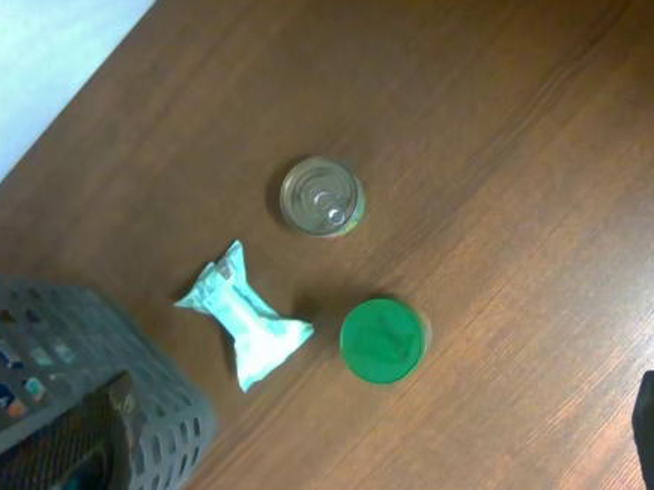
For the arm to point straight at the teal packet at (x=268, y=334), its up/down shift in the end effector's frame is 21 centimeters down.
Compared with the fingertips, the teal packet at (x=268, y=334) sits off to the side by 11 centimeters to the left.
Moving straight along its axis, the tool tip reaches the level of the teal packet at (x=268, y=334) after 29 centimeters.
